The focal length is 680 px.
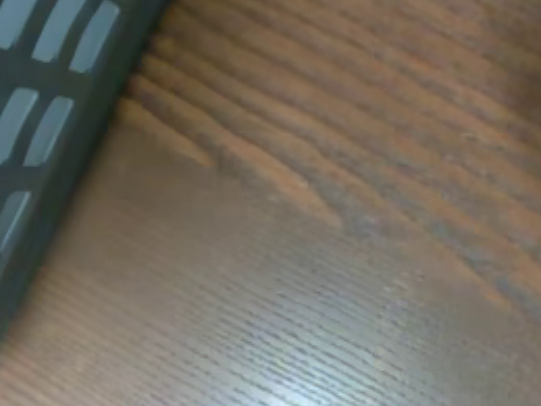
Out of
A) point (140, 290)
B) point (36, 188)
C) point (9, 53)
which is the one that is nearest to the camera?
point (9, 53)

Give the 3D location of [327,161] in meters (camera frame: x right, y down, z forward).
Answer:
(0.024, -0.017, 0.274)

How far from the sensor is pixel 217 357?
288 mm

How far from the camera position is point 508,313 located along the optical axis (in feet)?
0.82

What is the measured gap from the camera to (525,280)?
24.9cm

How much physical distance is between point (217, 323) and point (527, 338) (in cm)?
12.7

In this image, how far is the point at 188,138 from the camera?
0.29 metres

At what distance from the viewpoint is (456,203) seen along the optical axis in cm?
25.8

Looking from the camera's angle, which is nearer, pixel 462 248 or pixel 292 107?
pixel 462 248

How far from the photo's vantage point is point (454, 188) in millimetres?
258

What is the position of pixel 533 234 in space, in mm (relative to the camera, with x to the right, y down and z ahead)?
(101, 12, 248)

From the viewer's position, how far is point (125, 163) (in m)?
0.30

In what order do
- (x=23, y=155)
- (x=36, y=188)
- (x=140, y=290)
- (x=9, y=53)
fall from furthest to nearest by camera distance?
(x=140, y=290), (x=36, y=188), (x=23, y=155), (x=9, y=53)

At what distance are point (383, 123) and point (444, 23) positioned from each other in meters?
0.04

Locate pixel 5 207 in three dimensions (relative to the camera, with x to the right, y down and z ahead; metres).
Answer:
(-0.089, 0.002, 0.249)

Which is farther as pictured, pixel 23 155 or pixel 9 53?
pixel 23 155

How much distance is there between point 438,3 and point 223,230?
0.13m

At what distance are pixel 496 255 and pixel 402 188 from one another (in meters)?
0.04

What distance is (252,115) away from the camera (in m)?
0.28

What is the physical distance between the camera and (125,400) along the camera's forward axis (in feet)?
0.98

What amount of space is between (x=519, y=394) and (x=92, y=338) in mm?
182

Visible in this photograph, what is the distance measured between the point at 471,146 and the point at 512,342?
0.256 feet

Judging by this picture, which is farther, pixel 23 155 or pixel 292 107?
pixel 292 107
